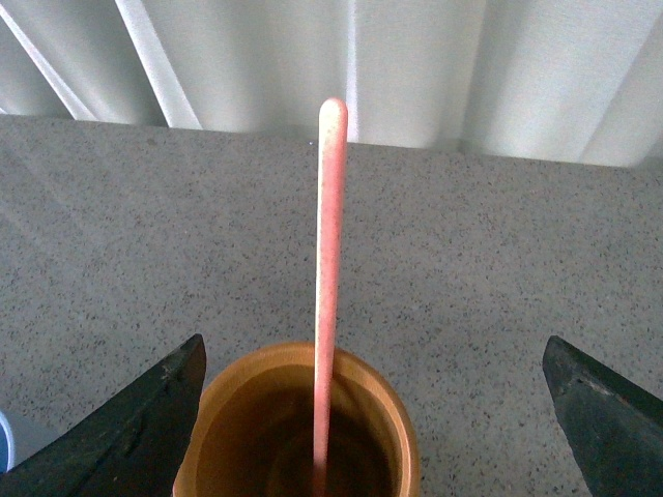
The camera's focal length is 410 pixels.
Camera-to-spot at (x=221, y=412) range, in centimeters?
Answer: 14.9 cm
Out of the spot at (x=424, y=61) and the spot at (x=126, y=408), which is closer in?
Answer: The spot at (x=126, y=408)
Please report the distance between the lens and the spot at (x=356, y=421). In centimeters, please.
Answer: 20.0 cm
